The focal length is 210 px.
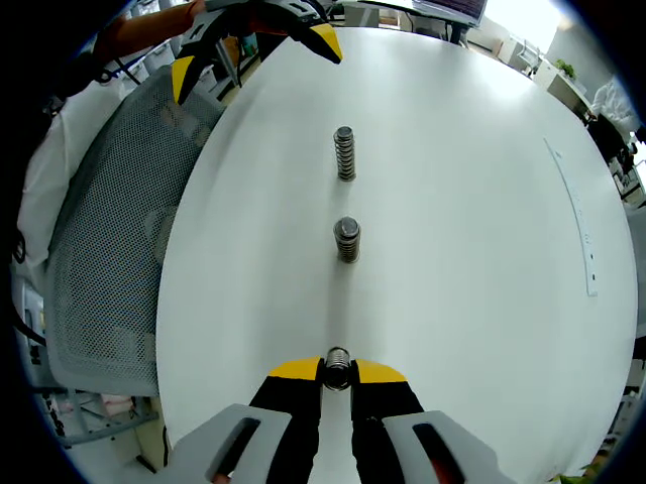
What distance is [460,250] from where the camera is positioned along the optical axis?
0.550 feet

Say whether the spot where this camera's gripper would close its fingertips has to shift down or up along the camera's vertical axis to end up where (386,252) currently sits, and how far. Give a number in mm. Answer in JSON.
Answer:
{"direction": "up", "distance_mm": 66}

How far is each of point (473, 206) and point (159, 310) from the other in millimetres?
351

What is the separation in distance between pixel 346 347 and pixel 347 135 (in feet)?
0.52

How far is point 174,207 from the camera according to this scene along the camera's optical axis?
0.23m

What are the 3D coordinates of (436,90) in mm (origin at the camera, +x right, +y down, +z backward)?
(162, -261, -228)

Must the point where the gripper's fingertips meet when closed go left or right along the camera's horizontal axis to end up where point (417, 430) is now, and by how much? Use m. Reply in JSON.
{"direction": "right", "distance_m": 0.021}

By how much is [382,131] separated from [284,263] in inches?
7.00

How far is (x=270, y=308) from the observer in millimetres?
169

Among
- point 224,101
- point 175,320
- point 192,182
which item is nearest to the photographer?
point 175,320

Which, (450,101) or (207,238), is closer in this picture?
(207,238)

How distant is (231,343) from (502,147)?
1.290ft

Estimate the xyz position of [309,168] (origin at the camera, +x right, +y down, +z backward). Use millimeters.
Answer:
(-23, -88, -199)

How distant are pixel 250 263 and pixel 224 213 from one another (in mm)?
65

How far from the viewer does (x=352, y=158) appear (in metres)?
0.16

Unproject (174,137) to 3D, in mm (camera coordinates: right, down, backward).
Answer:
(-227, -172, -207)

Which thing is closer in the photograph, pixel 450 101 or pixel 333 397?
pixel 333 397

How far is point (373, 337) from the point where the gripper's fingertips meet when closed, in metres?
0.04

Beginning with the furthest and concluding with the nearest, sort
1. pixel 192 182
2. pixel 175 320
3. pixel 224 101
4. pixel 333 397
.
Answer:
pixel 224 101, pixel 192 182, pixel 175 320, pixel 333 397

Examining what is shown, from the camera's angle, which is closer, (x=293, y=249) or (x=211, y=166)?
(x=293, y=249)

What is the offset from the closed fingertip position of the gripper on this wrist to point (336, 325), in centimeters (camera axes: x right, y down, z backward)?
(-0.1, -0.9, -3.6)

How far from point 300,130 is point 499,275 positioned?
0.26 metres

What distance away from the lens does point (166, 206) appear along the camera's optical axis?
0.710 ft

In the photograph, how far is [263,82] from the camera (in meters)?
0.26

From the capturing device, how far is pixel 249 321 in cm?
16.7

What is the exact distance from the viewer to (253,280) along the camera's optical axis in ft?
0.57

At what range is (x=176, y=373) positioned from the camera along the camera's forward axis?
157mm
